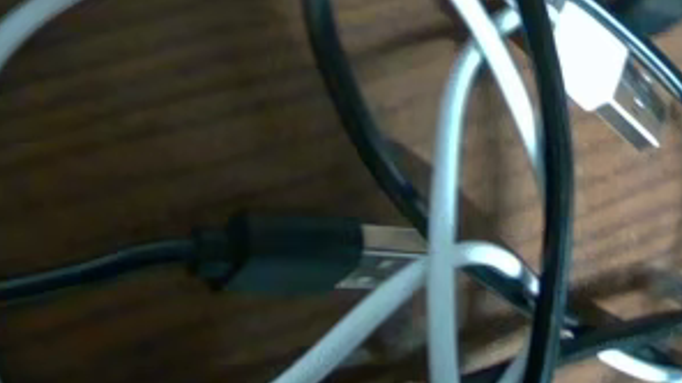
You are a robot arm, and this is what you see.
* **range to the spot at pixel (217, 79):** 10.4 cm
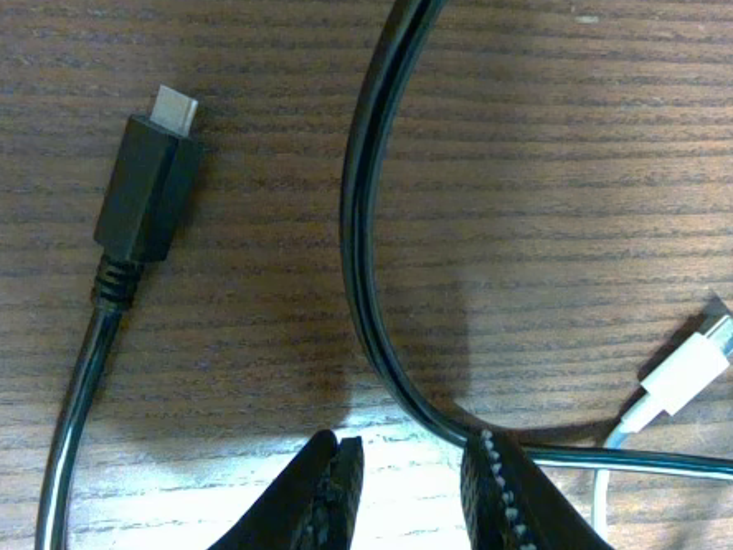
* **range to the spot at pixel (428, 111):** 9.5 cm
